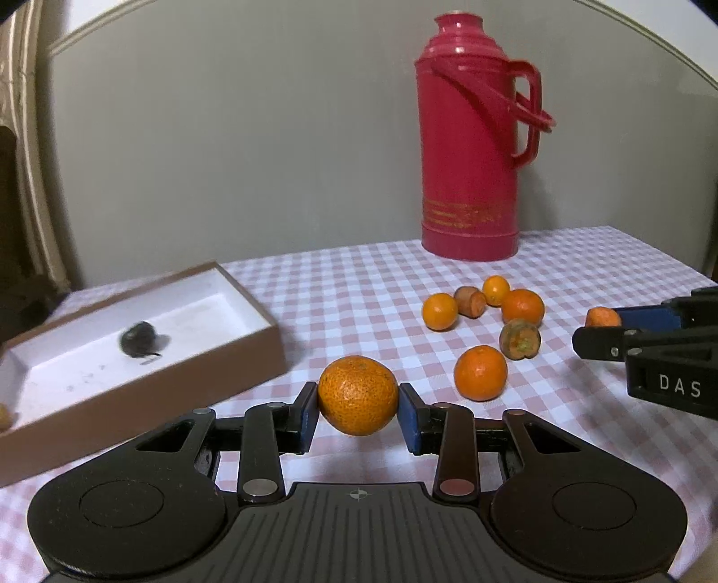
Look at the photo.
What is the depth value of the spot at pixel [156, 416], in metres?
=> Depth: 0.206m.
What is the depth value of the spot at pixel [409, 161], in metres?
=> Depth: 0.518m.
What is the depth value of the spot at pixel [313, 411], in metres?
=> Depth: 0.126m.
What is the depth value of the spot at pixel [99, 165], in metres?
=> Depth: 0.444m.
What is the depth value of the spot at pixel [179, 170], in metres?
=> Depth: 0.480m.
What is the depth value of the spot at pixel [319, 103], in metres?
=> Depth: 0.461m.
